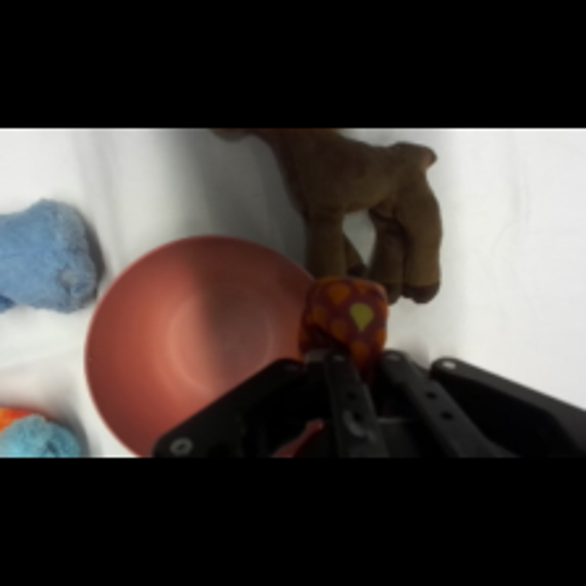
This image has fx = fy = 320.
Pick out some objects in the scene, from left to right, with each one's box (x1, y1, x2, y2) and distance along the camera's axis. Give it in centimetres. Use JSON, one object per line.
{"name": "blue plush toy", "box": [0, 201, 97, 314], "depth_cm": 20.9}
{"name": "pink bowl", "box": [86, 238, 311, 458], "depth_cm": 26.8}
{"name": "brown stuffed animal", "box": [215, 128, 442, 303], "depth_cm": 21.4}

